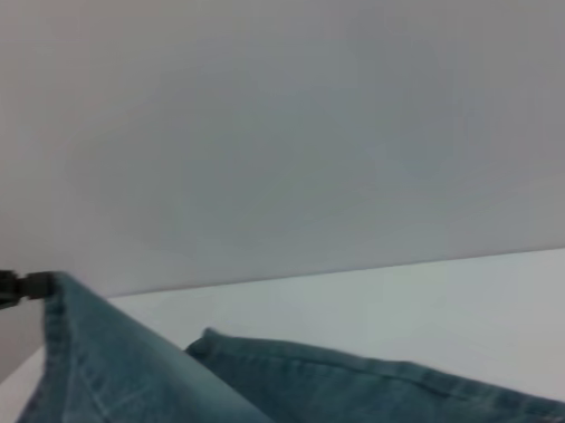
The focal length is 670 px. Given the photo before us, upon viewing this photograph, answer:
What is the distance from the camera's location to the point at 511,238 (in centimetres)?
46.7

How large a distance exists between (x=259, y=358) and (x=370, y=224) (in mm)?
141

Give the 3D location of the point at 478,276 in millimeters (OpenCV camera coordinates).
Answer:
(139, 46, 477)

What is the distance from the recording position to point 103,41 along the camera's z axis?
0.575 meters

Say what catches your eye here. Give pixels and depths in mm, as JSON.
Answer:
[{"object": "shorts", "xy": [283, 415], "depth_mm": 466}]

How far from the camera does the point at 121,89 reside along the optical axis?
0.603 metres

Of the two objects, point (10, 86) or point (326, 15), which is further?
point (10, 86)

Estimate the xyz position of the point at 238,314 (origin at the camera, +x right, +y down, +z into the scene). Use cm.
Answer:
(-4.2, 9.8, 64.9)

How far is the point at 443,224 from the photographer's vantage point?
49.4 centimetres

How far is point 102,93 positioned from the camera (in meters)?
0.623

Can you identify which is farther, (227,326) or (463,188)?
(227,326)

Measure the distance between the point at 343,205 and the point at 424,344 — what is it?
140 millimetres

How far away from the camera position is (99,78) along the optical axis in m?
0.609

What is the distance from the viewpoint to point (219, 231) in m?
0.668

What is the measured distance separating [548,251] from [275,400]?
21.8cm

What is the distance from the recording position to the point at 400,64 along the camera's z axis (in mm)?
420

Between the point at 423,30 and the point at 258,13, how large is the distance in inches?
4.66

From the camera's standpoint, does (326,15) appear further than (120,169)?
No
